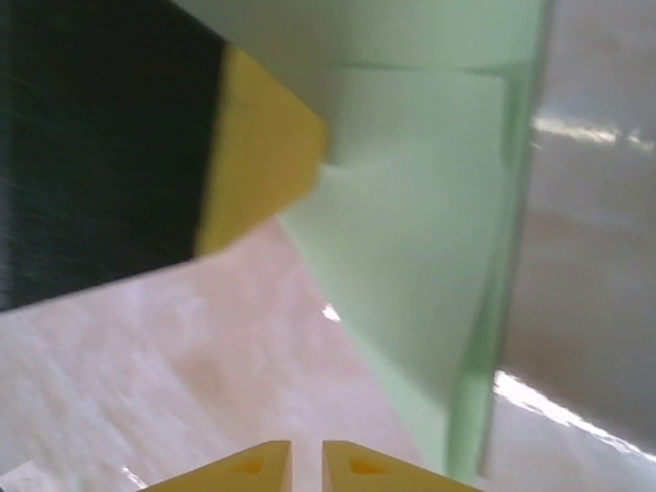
> Find the distance between the spot at (531, 195) and the camera.
Options: 17.6 cm | 9.9 cm | 31.2 cm
9.9 cm
> From where this photo was taken, how far away is the spot at (125, 404)?
Options: 80.1 cm | 19.5 cm | 39.5 cm | 9.6 cm
19.5 cm
> Estimate the camera's range to the spot at (543, 103).
Options: 9.5 cm | 6.5 cm
9.5 cm
> Determine the distance from the spot at (125, 404) to the spot at (531, 195).
Options: 16.7 cm | 11.0 cm | 25.4 cm
16.7 cm
> Looking at this photo, what's the depth of the spot at (358, 75)?
Options: 19.3 cm | 11.4 cm
11.4 cm
> Using depth, how far is the spot at (539, 107) from the spot at (508, 184)? In centimeters, please.
1.5 cm
> The spot at (158, 422) vs the spot at (539, 107): is the first one nearer the camera?
Options: Yes | No
No
